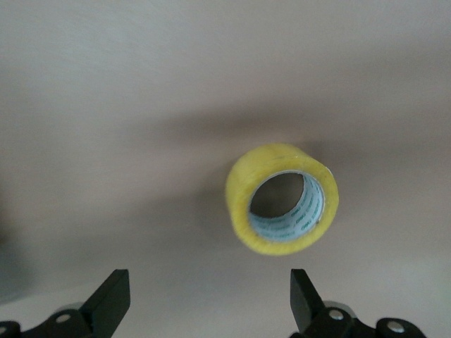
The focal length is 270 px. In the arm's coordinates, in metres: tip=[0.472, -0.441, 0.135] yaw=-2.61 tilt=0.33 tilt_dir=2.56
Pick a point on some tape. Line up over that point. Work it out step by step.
Tape: pixel (285, 234)
Spot straight below the gripper: (197, 179)
Offset right in the image ~ 0.087 m
Offset up in the image ~ -0.050 m
Image right, in the arm's axes = (cos(yaw), sin(yaw)) = (cos(-2.61), sin(-2.61)) = (-0.862, -0.507)
Image up, in the arm's axes = (-sin(yaw), cos(yaw)) = (0.507, -0.862)
Move = offset right * image right + offset up * image up = 0.087 * (-0.862, -0.507) + (-0.050) * (0.507, -0.862) = (-0.100, -0.001) m
Target = tip + move = (0.472, -0.441) + (-0.100, -0.001) = (0.372, -0.442) m
Length of the move = sqrt((-0.100)**2 + (-0.001)**2) = 0.100 m
Lined up already (within 0.02 m)? 0.100 >= 0.02, so no
